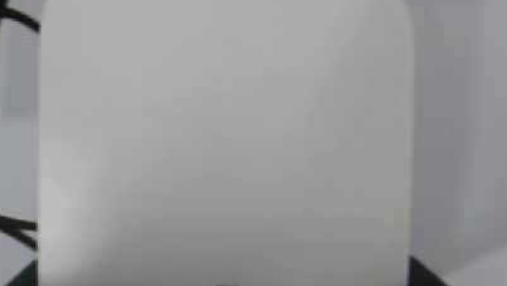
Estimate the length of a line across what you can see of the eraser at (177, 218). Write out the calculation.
True size ≈ 6.0 cm
Edge pixels: (38, 217), (409, 222)
Size in pixels = √((409 - 38)² + (222 - 217)²) = 371 px
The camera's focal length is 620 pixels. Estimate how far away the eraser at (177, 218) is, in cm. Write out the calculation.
Depth = focal length · true size / size in pixels = 620 · 6.0 / 371 = 10.0 cm
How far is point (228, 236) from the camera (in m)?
0.100
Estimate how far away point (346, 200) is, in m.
0.100
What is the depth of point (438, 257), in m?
0.139
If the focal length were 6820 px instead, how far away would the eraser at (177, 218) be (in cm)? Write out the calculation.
Depth = focal length · true size / size in pixels = 6820 · 6.0 / 371 = 110.3 cm
